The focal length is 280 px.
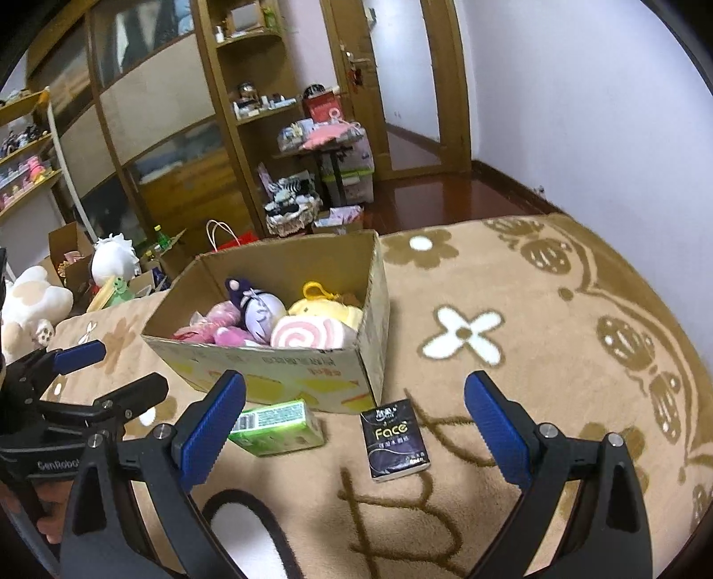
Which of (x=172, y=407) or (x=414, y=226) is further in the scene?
(x=414, y=226)

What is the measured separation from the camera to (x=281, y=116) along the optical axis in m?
1.194

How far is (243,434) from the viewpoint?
19.3 cm

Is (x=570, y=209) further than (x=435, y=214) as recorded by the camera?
No

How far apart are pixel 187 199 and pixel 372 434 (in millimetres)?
1548

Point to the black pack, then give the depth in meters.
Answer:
[395,440], 0.197 meters

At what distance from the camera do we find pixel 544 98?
2.871 ft

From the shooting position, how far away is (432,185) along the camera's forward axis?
70.02 inches

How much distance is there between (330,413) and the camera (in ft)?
0.824

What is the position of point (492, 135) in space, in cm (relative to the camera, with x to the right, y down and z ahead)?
(95.5, -111.4, 150.2)

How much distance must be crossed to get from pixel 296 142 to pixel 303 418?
1259mm

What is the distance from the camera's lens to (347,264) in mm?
298

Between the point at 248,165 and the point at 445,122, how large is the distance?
1.404 metres

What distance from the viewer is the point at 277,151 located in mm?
1316

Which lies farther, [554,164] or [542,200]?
[542,200]

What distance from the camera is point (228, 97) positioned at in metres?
0.896

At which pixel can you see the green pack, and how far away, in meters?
(276, 427), 0.195 meters

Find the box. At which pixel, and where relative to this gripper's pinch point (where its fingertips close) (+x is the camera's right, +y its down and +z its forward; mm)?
(267, 369), offset (-71, 22, 75)

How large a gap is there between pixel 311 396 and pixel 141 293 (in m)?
1.004

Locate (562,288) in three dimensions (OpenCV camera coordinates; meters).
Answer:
(0.274, -0.009, 0.288)
